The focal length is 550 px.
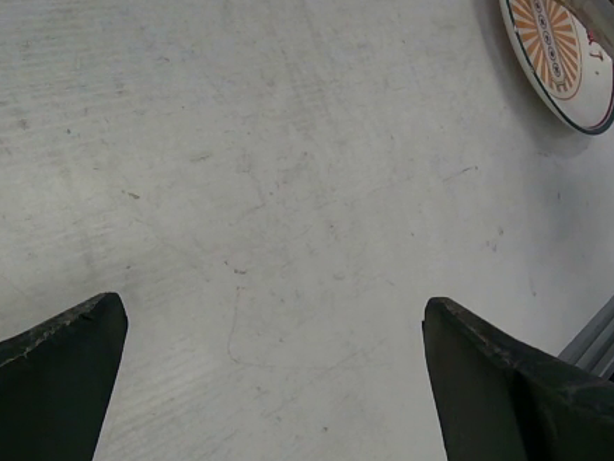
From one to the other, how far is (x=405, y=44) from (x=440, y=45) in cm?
3.9

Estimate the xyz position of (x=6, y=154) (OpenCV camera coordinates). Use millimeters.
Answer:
(-106, -27, 191)

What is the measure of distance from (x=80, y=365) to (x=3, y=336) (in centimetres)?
8.2

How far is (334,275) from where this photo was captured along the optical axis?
282 mm

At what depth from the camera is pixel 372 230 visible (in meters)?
0.305

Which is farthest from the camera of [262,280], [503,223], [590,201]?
[590,201]

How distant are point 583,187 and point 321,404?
351 mm

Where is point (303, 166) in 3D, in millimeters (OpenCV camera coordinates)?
(-2, -33, 281)

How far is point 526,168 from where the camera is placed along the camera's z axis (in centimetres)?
42.8

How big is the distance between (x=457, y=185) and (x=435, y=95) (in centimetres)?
6.1

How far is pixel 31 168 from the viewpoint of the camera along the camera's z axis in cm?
19.6

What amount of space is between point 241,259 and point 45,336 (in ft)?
0.472

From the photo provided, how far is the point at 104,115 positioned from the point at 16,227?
5.7cm

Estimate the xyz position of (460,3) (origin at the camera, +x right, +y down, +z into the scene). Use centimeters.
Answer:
(11.2, -16.6, 40.8)

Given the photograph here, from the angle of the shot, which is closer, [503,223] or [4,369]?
[4,369]

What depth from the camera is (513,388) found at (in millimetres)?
88

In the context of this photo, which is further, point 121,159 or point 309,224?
point 309,224

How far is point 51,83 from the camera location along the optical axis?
0.206m

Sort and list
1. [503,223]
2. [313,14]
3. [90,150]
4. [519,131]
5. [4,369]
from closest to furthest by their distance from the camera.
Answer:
[4,369] → [90,150] → [313,14] → [503,223] → [519,131]

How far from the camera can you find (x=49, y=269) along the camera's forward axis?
0.635 ft

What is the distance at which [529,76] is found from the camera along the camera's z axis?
1.378 ft

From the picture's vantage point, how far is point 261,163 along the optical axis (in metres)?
0.264

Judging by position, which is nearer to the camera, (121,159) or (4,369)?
(4,369)
